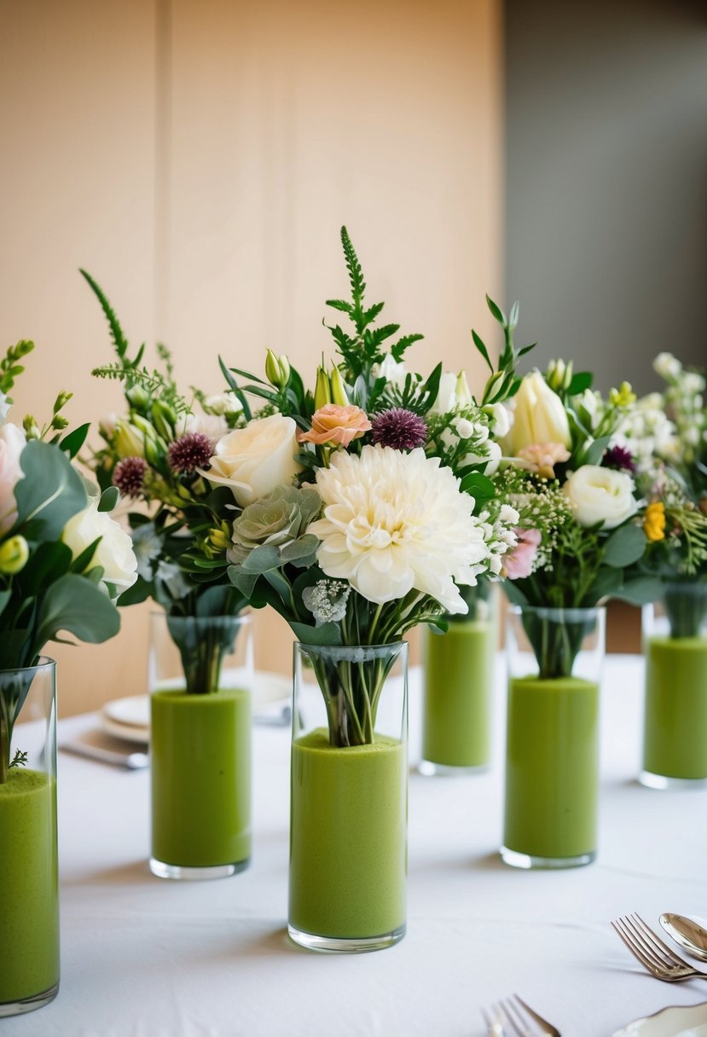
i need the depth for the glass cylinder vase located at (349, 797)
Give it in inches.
41.5
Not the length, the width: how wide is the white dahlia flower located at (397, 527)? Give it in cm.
11.7
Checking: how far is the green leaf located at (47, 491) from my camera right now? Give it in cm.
91.6
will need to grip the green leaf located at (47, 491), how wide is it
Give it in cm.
5.6
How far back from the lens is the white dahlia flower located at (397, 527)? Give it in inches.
38.9
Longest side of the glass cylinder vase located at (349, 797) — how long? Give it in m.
0.202
